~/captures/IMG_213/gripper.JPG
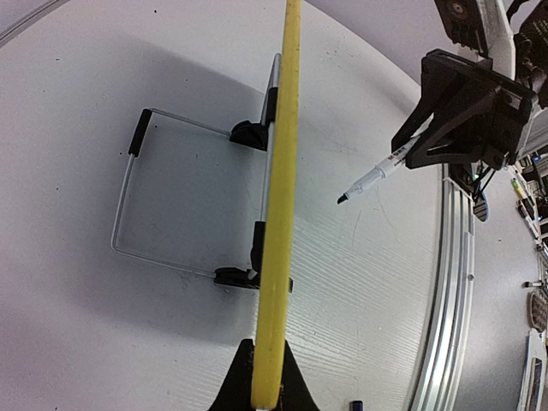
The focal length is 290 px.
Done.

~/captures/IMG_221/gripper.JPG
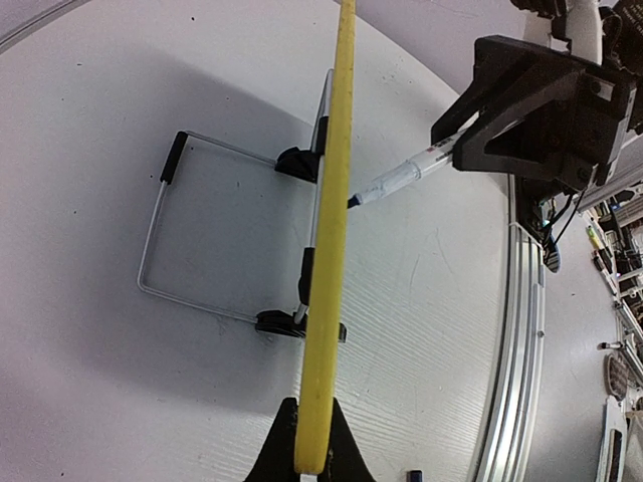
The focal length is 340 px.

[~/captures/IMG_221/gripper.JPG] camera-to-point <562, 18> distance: 12.6 cm
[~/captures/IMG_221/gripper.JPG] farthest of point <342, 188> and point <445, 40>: point <445, 40>
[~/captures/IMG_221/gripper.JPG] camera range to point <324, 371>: 5.7 cm
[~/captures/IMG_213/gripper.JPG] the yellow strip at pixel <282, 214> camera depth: 5.9 cm
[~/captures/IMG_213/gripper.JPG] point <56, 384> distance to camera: 16.7 cm
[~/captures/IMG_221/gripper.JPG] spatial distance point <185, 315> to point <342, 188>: 21.1 cm
